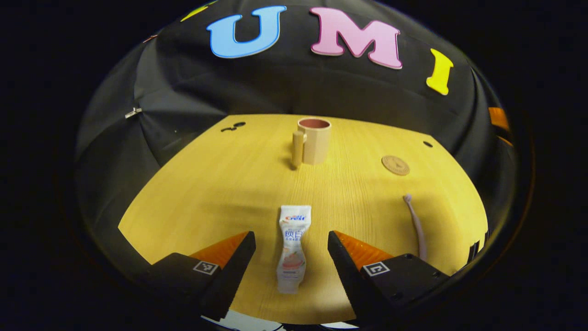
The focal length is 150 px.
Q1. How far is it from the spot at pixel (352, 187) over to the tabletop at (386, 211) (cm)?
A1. I get 10.0 centimeters.

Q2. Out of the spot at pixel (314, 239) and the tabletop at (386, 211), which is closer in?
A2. The spot at pixel (314, 239).

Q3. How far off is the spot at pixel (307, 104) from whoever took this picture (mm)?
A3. Close to 574 millimeters.

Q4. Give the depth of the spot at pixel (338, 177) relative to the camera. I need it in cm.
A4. I'd say 33.3 centimeters.

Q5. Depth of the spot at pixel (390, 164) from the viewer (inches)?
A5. The spot at pixel (390, 164) sits about 14.4 inches away.

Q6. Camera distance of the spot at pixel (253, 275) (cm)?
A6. It's about 15.6 centimeters away.

